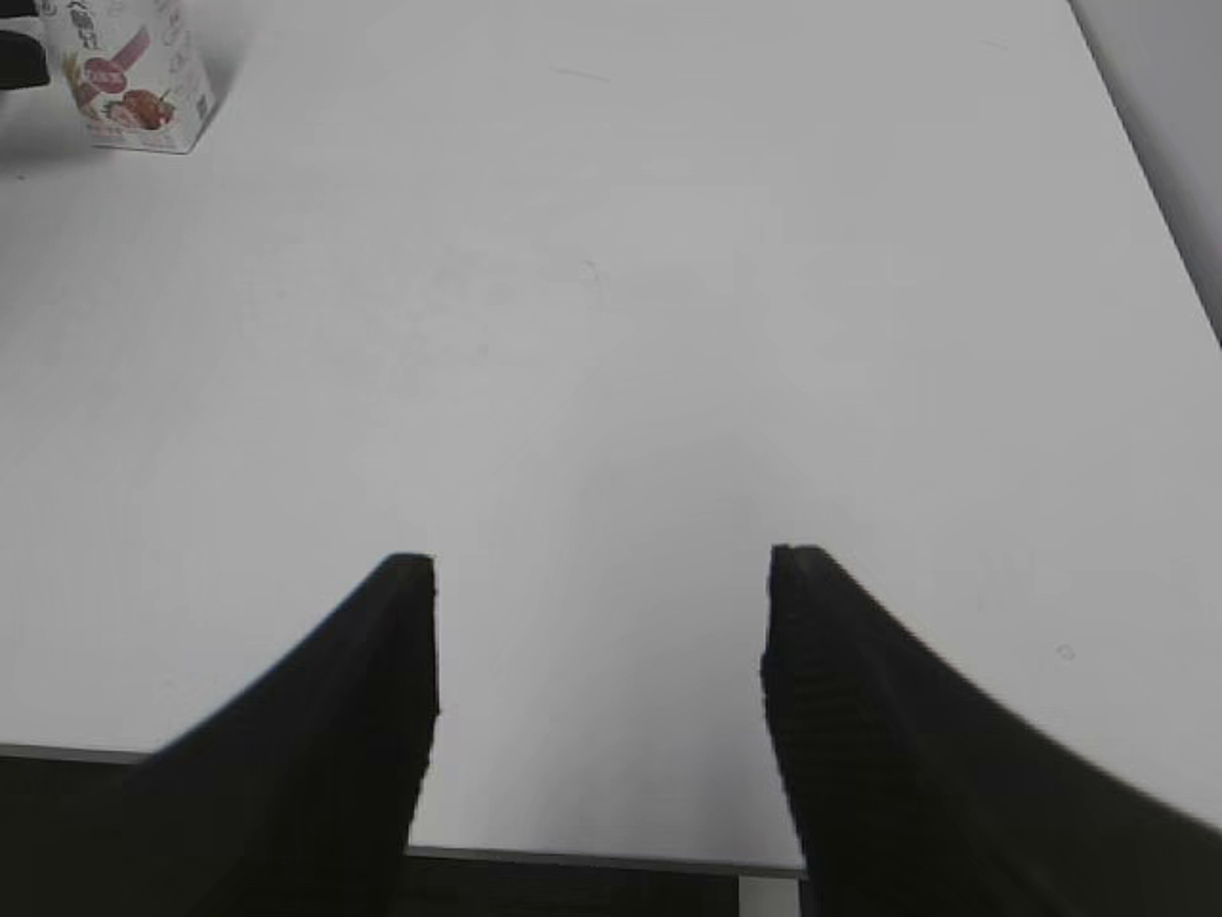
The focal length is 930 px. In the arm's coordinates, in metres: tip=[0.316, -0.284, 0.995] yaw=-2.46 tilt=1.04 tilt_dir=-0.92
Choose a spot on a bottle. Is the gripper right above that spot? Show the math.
Bottle: at (134, 77)
Spot straight below the gripper: (565, 902)
Gap right in the image ≈ -0.207 m
Gap up in the image ≈ 0.345 m
Image right, in the arm's axes = (cos(yaw), sin(yaw)) = (cos(-2.46), sin(-2.46)) = (-0.777, -0.630)
Image up, in the arm's axes = (-sin(yaw), cos(yaw)) = (0.630, -0.777)
Move = gap right · image right + gap up · image up = -0.207 · (-0.777, -0.630) + 0.345 · (0.630, -0.777) = (0.378, -0.138) m
Target = tip + move = (0.316, -0.284) + (0.378, -0.138) = (0.694, -0.422) m
Distance to move = √(0.378² + (-0.138)²) = 0.402 m
Lined up (within 0.02 m)? 0.402 ≥ 0.02, so no
